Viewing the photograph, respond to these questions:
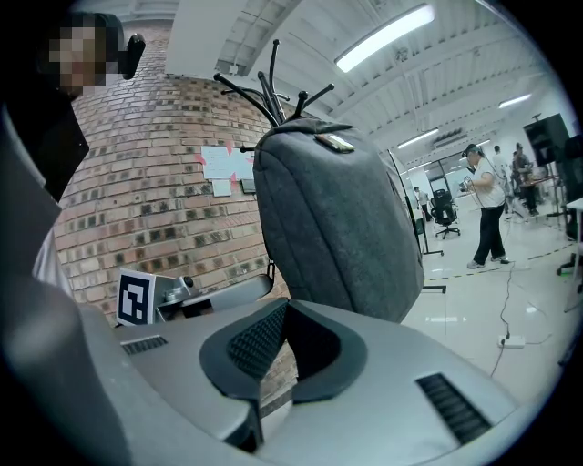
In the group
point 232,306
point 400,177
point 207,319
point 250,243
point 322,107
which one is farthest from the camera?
point 322,107

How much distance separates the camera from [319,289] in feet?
0.485

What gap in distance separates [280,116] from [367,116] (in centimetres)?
284.4

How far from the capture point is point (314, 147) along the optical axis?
0.183 m

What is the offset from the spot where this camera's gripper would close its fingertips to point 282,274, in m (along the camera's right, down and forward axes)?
(-0.003, 0.003, 0.066)

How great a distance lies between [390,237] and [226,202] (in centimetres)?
68.6

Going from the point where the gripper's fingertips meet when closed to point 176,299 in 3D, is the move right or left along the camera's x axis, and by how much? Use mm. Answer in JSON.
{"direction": "left", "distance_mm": 115}

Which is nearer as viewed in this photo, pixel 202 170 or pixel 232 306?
pixel 232 306

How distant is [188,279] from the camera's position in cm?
16.4

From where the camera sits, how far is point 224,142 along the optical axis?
69.2 cm

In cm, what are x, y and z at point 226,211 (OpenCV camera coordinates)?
(-31.7, -9.6, 64.3)

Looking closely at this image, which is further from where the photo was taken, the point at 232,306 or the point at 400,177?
the point at 400,177

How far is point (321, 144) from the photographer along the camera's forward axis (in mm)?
204

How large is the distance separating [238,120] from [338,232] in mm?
1068

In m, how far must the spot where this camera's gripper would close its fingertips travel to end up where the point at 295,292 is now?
0.063

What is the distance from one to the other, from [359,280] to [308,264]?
6.1 centimetres

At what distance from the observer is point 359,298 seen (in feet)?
0.450

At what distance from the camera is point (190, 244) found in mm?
521

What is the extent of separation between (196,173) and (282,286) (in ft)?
2.487

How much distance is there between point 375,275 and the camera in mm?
143

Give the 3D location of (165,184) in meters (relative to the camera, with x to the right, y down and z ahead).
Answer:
(-0.572, -0.214, 0.484)

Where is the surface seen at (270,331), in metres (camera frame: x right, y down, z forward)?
(-0.014, 0.069, 0.081)

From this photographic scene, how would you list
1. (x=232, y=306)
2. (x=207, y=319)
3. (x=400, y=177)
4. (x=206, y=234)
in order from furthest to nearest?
(x=400, y=177) > (x=206, y=234) > (x=232, y=306) > (x=207, y=319)

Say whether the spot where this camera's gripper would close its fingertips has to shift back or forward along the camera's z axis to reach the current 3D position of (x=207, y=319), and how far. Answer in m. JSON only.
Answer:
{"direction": "back", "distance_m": 0.039}

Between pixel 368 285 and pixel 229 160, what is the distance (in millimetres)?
841

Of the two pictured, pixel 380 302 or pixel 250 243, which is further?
pixel 250 243

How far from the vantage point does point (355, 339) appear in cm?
5.4
